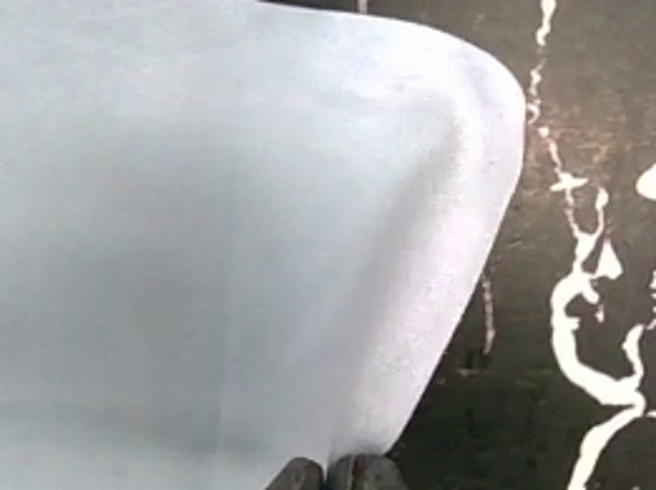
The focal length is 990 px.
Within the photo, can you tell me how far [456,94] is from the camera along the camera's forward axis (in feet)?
0.491

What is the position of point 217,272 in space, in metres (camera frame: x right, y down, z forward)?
(-0.017, 0.005, 0.160)

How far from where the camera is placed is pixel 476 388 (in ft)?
0.558

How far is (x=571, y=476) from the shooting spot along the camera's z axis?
0.178m

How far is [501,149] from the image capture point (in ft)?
0.503

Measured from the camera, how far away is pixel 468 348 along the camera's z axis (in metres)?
0.167

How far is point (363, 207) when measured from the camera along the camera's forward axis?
0.511ft

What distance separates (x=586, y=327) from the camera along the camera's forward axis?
16.6 cm

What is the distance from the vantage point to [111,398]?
16.8 centimetres

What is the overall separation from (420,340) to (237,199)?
3.9 cm

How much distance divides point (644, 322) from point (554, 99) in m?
0.043

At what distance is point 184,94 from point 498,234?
0.053 meters

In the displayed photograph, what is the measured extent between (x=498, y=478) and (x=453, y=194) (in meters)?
0.056

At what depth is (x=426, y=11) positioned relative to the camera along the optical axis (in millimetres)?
146

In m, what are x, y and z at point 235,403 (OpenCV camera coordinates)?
(-0.016, 0.027, 0.169)

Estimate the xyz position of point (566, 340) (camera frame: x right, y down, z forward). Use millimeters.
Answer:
(41, 16, 167)
